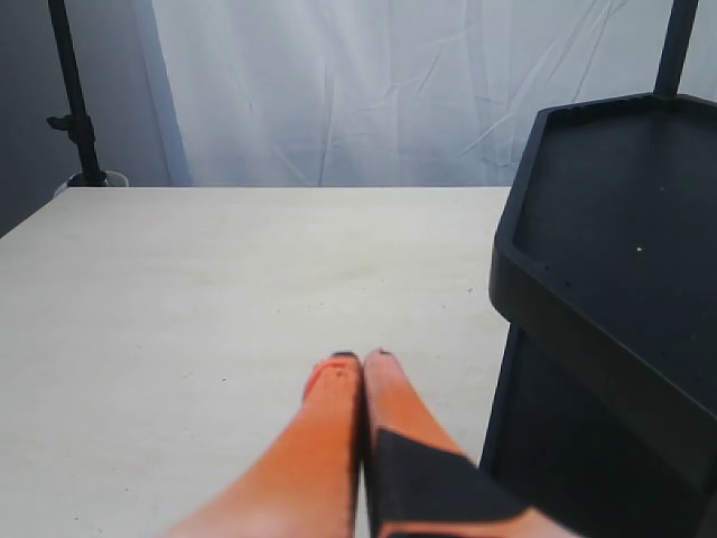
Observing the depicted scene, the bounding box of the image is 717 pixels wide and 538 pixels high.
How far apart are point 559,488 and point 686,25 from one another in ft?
1.090

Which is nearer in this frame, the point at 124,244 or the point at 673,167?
the point at 673,167

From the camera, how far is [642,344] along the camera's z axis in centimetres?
17.8

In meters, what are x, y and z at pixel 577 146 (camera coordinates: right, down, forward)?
(0.141, -0.063, 0.355)

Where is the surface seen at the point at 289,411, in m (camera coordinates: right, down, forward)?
(-0.047, 0.118, 0.391)

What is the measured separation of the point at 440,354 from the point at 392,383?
346mm

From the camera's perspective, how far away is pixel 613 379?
18.2 centimetres

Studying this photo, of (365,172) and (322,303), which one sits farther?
(365,172)

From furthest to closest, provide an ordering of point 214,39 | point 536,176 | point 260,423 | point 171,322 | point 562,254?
1. point 214,39
2. point 171,322
3. point 260,423
4. point 536,176
5. point 562,254

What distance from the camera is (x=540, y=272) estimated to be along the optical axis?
210 millimetres

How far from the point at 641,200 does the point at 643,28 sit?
22.37 inches

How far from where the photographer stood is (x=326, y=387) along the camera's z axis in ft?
0.319

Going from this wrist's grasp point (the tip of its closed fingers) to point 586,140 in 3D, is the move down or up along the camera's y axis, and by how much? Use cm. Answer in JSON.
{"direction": "up", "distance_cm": 9.9}

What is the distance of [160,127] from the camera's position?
86.7 cm

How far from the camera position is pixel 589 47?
2.473 ft

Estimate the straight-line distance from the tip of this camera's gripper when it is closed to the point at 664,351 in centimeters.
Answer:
11.6

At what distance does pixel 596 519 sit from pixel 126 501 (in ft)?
0.855

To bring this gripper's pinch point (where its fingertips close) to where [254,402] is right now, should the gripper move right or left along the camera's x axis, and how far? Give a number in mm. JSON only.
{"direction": "left", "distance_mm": 75}

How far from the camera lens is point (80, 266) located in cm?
57.5

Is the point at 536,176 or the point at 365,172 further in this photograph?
the point at 365,172

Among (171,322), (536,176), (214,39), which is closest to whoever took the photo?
(536,176)

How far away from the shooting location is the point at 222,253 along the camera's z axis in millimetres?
591

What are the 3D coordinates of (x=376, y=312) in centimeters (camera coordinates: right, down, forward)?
(1.8, 6.0, 48.8)

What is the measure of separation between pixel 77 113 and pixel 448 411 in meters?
0.650

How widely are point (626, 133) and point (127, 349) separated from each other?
1.339 ft

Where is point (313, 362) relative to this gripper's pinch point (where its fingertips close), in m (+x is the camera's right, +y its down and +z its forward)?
(-0.036, 0.061, 0.313)

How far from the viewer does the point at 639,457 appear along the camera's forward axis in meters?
0.294
